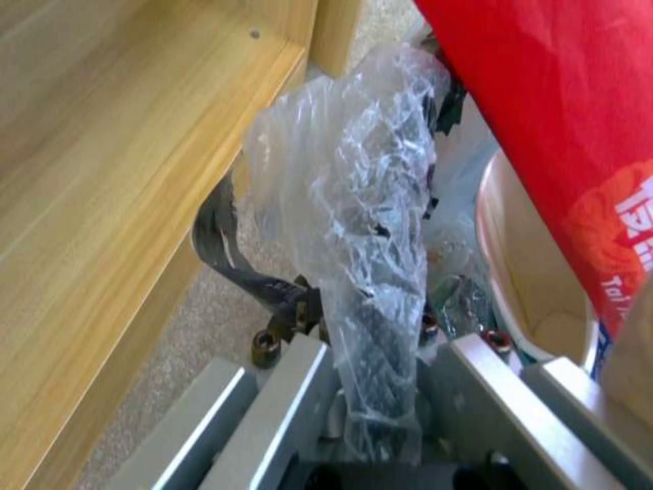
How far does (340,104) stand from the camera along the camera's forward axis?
0.376ft

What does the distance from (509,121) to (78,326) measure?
13.59 inches

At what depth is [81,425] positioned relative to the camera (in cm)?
29.0

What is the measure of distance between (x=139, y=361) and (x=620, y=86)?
0.41 m

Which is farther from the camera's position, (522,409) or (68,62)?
(68,62)

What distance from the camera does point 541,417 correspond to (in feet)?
0.24

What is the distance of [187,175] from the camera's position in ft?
1.22

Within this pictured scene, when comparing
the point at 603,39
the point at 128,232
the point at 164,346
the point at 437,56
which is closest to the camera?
the point at 603,39

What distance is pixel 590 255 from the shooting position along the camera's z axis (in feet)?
0.46

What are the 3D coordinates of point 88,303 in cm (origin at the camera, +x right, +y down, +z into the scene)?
(-21.6, 3.9, 30.0)

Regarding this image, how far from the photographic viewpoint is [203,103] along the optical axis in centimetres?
41.0

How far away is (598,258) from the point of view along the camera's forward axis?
5.50 inches

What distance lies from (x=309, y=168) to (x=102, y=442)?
361mm

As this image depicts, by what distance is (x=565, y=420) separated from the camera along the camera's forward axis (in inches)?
3.02

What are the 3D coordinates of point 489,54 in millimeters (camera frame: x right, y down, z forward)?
(55, -49, 111)

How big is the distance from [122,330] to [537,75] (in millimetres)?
334

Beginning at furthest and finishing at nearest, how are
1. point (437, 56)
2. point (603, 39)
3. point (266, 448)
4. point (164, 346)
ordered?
point (164, 346) > point (437, 56) > point (603, 39) > point (266, 448)

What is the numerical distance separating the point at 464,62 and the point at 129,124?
1.247ft

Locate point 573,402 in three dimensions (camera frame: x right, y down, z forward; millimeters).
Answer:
(57, 27, 75)

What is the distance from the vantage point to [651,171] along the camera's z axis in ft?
0.37

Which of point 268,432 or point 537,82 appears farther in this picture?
point 537,82

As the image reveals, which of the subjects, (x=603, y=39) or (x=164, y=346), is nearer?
(x=603, y=39)

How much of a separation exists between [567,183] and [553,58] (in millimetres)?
39
